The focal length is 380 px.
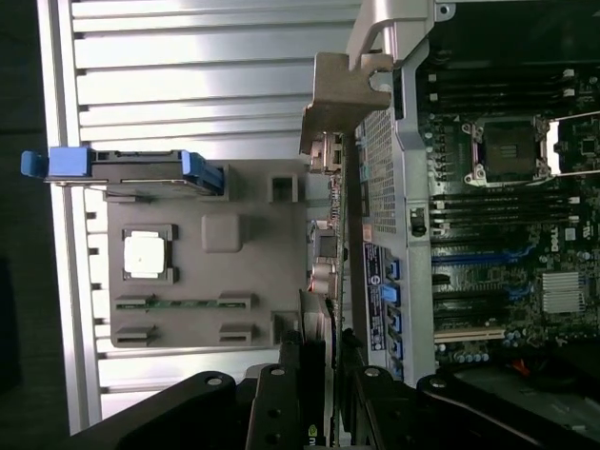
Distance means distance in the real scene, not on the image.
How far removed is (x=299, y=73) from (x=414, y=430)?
40.6 cm

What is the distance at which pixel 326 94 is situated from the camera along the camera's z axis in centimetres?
11.3

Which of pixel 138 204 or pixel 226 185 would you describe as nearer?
pixel 226 185

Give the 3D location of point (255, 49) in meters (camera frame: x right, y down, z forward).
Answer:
(-0.050, -0.197, 0.422)

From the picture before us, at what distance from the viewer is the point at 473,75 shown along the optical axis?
1.327ft

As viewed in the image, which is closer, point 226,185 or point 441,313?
point 226,185

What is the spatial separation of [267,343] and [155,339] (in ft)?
0.410

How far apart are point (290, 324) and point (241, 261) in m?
0.088

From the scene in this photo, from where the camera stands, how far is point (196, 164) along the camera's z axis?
267mm

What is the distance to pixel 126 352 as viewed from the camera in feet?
1.390

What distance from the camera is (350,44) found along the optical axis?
341 mm

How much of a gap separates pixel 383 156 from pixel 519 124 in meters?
0.203

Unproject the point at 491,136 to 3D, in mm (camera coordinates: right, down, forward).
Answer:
(209, -97, 406)

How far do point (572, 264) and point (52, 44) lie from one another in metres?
0.632

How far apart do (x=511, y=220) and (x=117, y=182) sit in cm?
39.1

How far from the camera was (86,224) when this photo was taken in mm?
421

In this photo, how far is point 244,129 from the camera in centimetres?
42.3

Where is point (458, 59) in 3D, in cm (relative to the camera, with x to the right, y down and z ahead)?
(16.5, -17.2, 38.7)

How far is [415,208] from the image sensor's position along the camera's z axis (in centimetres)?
25.7

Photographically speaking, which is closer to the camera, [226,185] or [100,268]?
[226,185]

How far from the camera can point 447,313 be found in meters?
0.411
